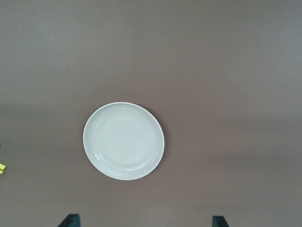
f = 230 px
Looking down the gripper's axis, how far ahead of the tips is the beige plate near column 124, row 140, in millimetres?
405 mm or so.

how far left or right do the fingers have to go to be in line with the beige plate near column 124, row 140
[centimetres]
Close to 8.3 cm left.

